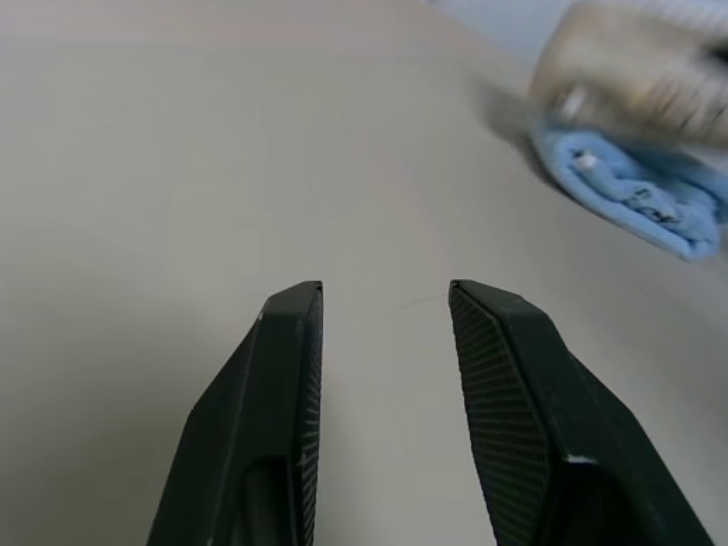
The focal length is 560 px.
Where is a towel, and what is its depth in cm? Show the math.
Pixel: (659, 193)
Edge pixels: (540, 130), (720, 225)
Apparent size = √((720 − 540)² + (225 − 130)²) = 204 px
True size ≈ 15.1 cm
Depth = focal length × true size / apparent size = 560 × 15.1 / 204 = 41.5 cm
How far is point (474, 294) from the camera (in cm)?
9.1
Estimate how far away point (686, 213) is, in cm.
41.0
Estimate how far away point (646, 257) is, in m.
0.387
